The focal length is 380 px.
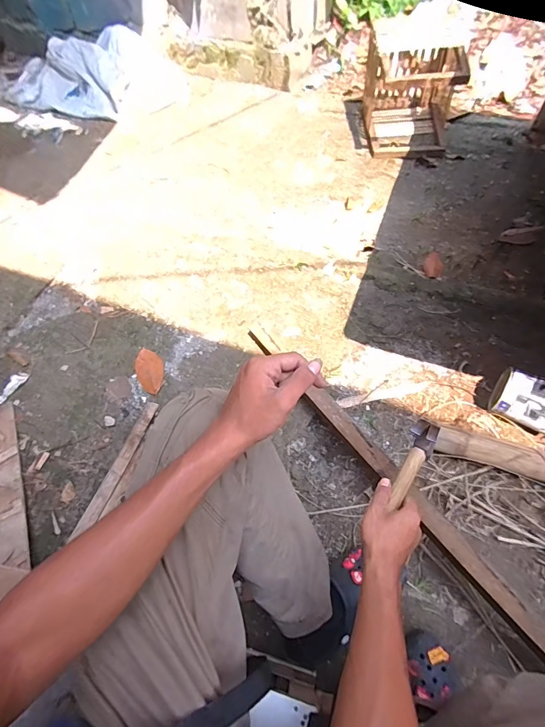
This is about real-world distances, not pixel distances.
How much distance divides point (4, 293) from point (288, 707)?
1.267 m

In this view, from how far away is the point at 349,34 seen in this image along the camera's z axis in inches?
71.84

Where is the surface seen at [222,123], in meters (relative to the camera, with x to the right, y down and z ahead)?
(-0.209, -1.007, 1.584)

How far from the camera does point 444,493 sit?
31.04 inches

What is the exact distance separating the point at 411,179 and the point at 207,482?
1369 mm

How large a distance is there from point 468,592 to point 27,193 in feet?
6.022

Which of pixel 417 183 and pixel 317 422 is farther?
pixel 417 183

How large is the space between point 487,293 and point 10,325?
1.362 meters

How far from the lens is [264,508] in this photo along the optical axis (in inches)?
20.57

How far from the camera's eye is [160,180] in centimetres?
138.6

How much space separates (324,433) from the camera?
888mm

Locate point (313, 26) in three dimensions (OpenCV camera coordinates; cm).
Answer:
(18.2, -150.8, 168.7)

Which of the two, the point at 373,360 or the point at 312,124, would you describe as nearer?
the point at 373,360

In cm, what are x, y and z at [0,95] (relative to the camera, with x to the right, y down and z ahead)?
(-132.1, -130.2, 183.1)

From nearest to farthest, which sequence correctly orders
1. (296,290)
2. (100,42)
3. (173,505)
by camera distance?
(173,505)
(296,290)
(100,42)

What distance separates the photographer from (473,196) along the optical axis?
1.282 meters

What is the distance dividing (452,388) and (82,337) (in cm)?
100.3

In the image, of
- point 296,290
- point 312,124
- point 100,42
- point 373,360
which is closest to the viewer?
point 373,360

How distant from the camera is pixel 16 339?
108.0 cm

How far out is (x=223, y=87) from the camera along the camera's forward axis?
1779mm

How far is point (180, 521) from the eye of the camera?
0.352m

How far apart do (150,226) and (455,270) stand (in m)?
0.984

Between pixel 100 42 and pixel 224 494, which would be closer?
pixel 224 494
